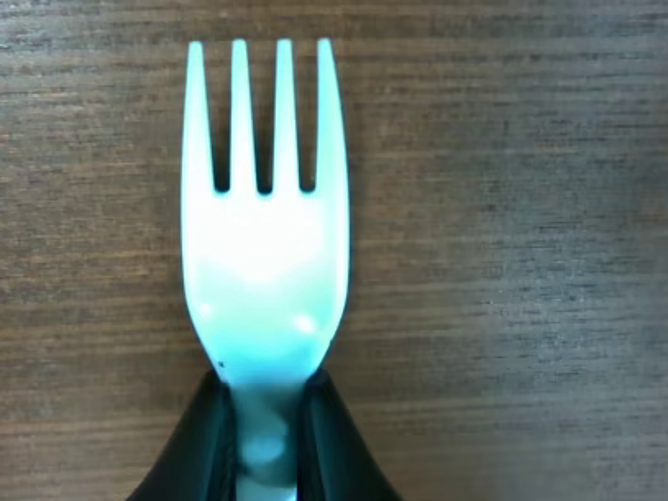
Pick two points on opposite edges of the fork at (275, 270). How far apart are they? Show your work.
Real size ≈ 2.5 cm
Endpoints: (183, 270), (348, 270)
Size in pixels = 348 - 183 = 165 px
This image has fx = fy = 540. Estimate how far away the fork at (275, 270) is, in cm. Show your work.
Depth = focal length · real size / size in pixels = 540 · 2.5 / 165 = 8.2 cm
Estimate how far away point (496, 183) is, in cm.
8.5
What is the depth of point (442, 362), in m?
0.098
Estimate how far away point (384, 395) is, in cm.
10.0
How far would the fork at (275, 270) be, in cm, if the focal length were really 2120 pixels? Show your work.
Depth = focal length · real size / size in pixels = 2120 · 2.5 / 165 = 32.1 cm
